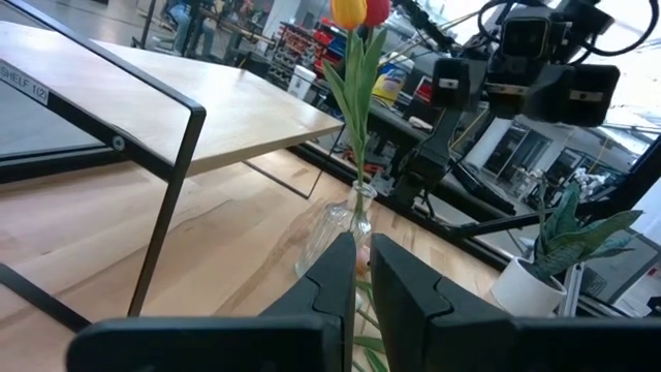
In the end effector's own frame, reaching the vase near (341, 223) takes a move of 0.002 metres to the left, 0.116 metres down and 0.257 metres forward.
